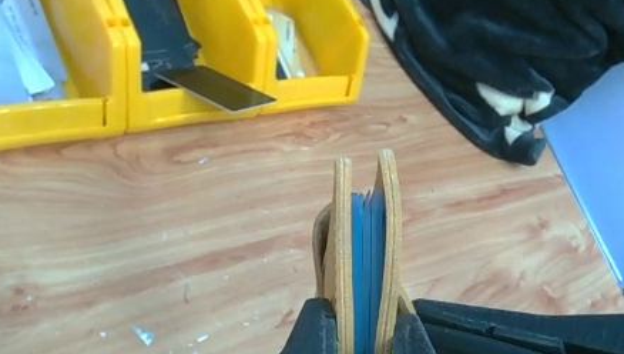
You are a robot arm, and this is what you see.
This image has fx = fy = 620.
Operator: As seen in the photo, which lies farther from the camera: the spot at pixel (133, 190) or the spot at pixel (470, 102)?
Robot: spot at pixel (470, 102)
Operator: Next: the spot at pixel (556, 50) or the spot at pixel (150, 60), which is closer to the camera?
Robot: spot at pixel (150, 60)
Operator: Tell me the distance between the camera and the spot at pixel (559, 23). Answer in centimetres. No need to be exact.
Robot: 66
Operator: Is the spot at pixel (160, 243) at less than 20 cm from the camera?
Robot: nope
